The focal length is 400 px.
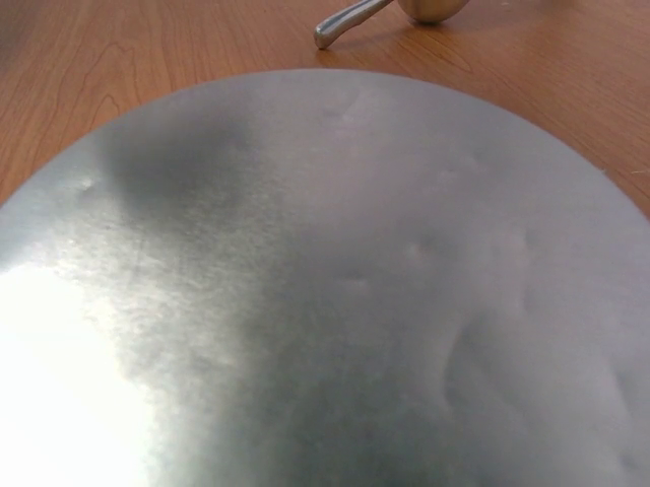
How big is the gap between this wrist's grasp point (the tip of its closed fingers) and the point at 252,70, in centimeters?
20.5

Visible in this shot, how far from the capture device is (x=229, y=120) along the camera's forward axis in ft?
0.207

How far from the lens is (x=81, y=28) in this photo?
0.993 ft

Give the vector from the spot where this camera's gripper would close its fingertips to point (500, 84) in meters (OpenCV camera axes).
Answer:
(0.095, -0.121, 0.122)

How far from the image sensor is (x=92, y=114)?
0.209m

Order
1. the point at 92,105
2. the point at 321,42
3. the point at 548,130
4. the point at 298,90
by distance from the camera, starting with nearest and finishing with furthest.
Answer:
the point at 298,90 → the point at 548,130 → the point at 92,105 → the point at 321,42

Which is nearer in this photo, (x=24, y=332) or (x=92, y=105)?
(x=24, y=332)

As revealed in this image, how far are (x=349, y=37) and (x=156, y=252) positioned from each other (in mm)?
270

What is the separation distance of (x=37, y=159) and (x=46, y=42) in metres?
0.164

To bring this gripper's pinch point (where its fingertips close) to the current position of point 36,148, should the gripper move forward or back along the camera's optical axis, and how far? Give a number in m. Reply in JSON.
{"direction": "forward", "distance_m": 0.093}

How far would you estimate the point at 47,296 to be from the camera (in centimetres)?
4.2

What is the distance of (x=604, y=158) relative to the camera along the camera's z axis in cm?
16.8

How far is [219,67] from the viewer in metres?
0.245

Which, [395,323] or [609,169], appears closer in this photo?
[395,323]

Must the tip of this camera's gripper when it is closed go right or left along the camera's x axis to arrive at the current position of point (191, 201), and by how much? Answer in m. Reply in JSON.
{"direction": "left", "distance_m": 0.018}

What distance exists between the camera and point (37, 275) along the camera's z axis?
43mm

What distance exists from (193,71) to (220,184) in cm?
22.2

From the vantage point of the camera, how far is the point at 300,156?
5.7cm

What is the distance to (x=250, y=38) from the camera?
0.911ft

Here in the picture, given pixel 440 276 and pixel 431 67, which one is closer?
pixel 440 276

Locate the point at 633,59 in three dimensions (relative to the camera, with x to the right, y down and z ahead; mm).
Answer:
(182, -109, 233)

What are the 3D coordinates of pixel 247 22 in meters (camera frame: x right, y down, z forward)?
(-0.059, -0.167, 0.299)

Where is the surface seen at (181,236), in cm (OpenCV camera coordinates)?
(-1.7, -0.1, 4.8)

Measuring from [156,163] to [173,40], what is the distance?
0.899 ft

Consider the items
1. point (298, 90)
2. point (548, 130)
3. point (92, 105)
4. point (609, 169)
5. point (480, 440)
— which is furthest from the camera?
point (92, 105)

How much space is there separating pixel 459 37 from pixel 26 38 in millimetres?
313

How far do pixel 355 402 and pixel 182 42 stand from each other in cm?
30.5
